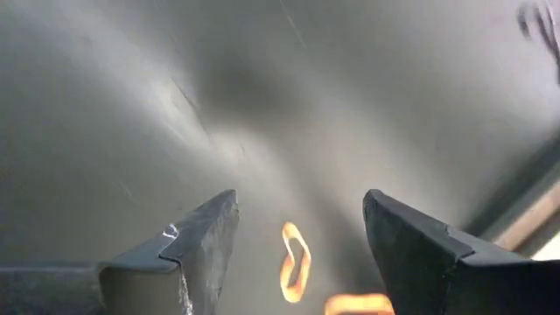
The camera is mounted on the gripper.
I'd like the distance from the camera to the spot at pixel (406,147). approx. 271mm
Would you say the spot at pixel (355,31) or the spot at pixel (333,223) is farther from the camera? the spot at pixel (333,223)
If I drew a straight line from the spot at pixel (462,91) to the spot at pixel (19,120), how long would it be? approx. 377mm
